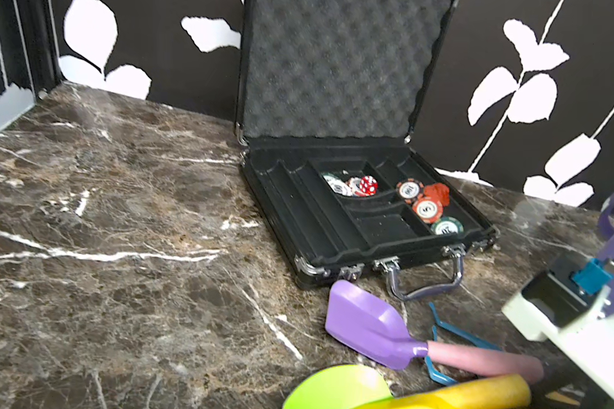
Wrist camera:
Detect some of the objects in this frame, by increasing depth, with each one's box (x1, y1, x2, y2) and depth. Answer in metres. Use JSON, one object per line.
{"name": "purple toy shovel", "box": [325, 280, 544, 383], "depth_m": 0.348}
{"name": "poker chip", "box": [349, 175, 378, 197], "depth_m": 0.505}
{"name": "poker chip", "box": [412, 196, 443, 224], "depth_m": 0.506}
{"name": "poker chip", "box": [396, 179, 424, 204], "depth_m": 0.531}

